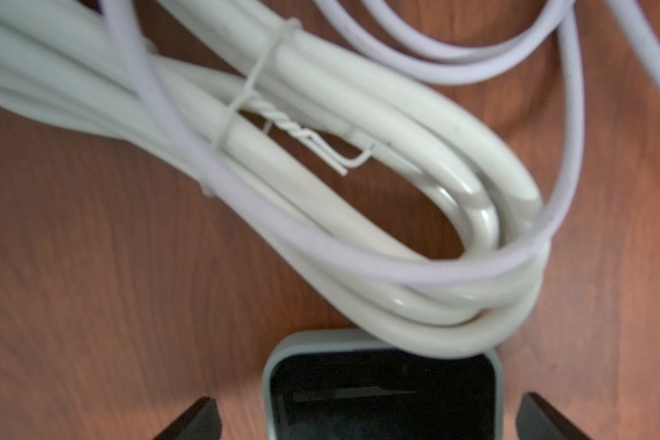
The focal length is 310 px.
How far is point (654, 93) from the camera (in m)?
0.090
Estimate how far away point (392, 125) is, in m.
0.074
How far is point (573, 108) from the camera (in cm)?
8.6
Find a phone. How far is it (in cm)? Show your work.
Position in the image: (383, 422)
Endpoints: (267, 413), (501, 413)
Apparent size = 501 - 267 = 234 px
Physical size ≈ 7.8 cm
Distance = focal length · physical size / apparent size = 310 · 7.8 / 234 = 10.3 cm
